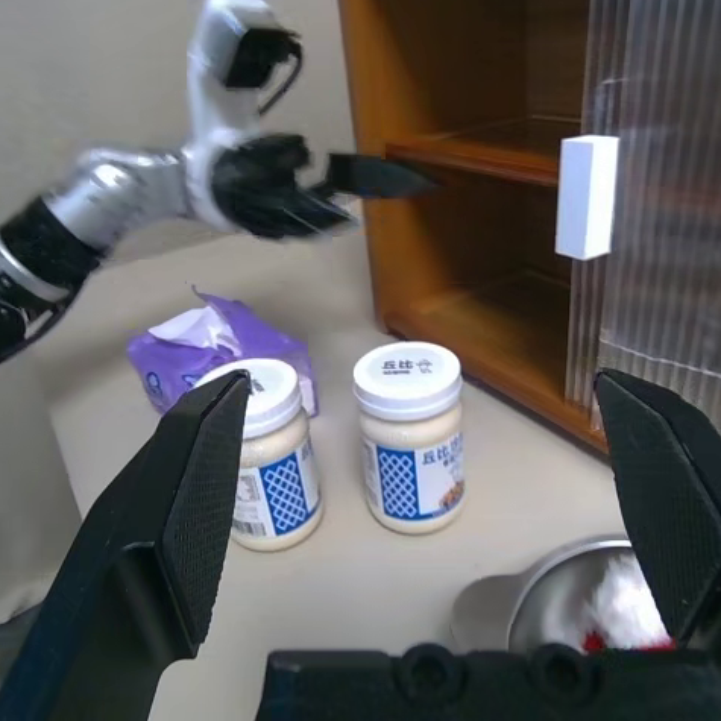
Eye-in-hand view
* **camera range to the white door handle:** 27.8 centimeters
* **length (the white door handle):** 5.7 centimeters
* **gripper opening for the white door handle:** 2.7 centimeters
